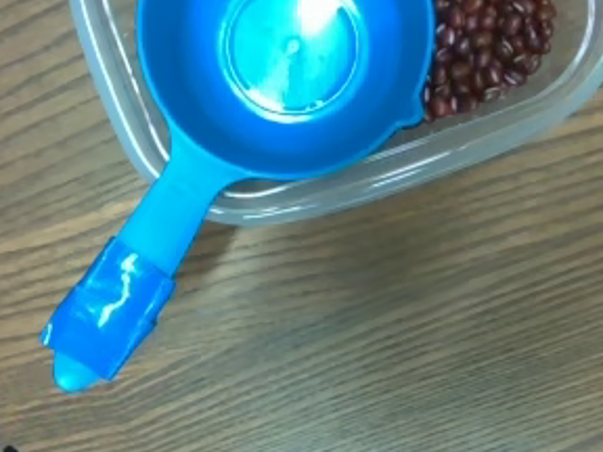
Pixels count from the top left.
Question: What distance separates the empty blue scoop located at [283, 26] from the camera in centimeters?
Answer: 22.2 cm

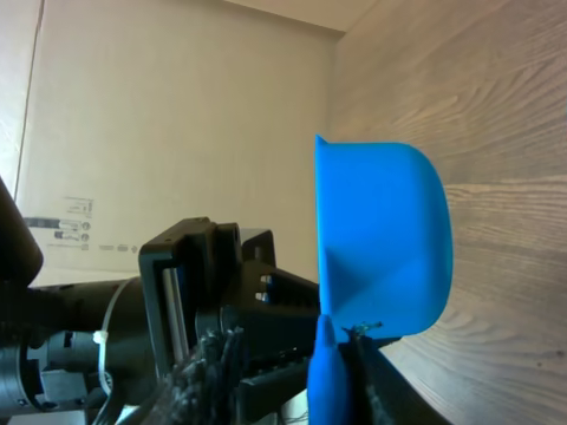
Question: What distance separates point [379, 98] from the camera in centimeters?
Answer: 71.2 cm

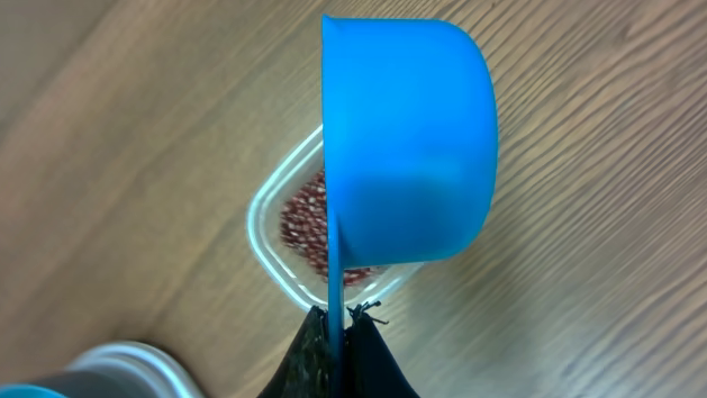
Question: What distance separates the small blue scoop located at [408, 142] from the camera in centimeters?
Answer: 8.4 cm

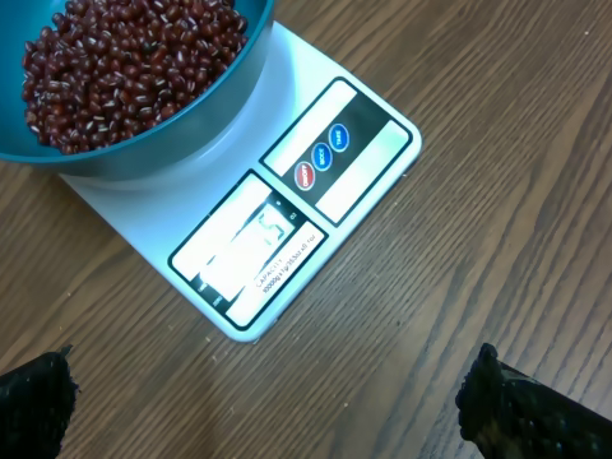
Question: What distance separates the display located at [247, 249] from the camera in centimeters?
Answer: 21.6 cm

